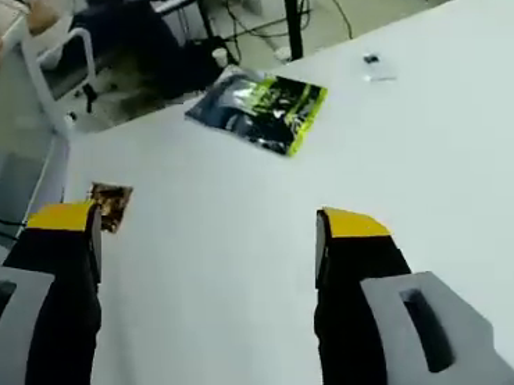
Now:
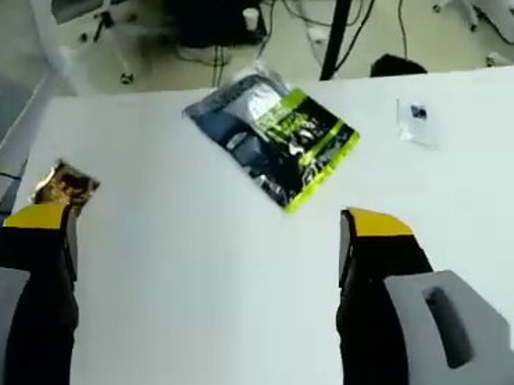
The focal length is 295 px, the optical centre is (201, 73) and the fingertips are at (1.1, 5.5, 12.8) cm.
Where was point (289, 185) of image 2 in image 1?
[283, 138]
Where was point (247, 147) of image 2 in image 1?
[241, 123]
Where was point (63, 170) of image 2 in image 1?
[98, 189]
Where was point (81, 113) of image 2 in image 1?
[101, 142]
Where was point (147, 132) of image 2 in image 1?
[161, 139]
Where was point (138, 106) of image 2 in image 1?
[147, 123]
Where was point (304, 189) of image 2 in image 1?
[296, 137]
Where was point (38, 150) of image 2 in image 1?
[72, 182]
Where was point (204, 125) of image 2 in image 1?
[205, 119]
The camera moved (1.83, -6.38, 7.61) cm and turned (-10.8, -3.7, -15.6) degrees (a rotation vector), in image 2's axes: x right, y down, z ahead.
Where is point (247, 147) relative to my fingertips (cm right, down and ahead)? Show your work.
Same point in image 1: (241, 123)
Lens distortion: small
Corrected for the turn = (241, 123) rotated by (10.8, 3.7, 15.6) degrees = (252, 79)
Parallax in y = 79 - 147 = -68 px
Pixels from centre = 79 - 73 = 6 px
Depth = (focal length * move down - pixels from centre * move ahead) / parallax = (295 * (-6.38) - 6 * 7.61) / (-68) = (-1882.1 - 45.66) / (-68) = -1927.76 / (-68) = 28.3 cm
Right of the camera ~ 4.6 cm
Down from the camera ~ 7.3 cm
From the fingertips = (right, down, depth) - fingertips = (4.6, 7.3, 28.3) - (1.1, 5.5, 12.8) = (3.5, 1.8, 15.5) cm
Would the fingertips close on that exact spot? no
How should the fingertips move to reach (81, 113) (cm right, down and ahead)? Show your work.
Same point in image 1: (101, 142)
Lens distortion: small
Corrected for the turn = (101, 142) rotated by (10.8, 3.7, 15.6) degrees = (116, 59)
Parallax in y = 59 - 113 = -54 px
Pixels from centre = 59 - 73 = -14 px
Depth = (focal length * move down - pixels from centre * move ahead) / parallax = (295 * (-6.38) - (-14) * 7.61) / (-54) = (-1882.1 - (-106.54)) / (-54) = -1775.56 / (-54) = 32.9 cm
Right of the camera ~ -14.2 cm
Down from the camera ~ 4.7 cm
From the fingertips = (right, down, depth) - fingertips = (-14.2, 4.7, 32.9) - (1.1, 5.5, 12.8) = (-15.3, -0.8, 20.1) cm
Would the fingertips close on that exact spot? no
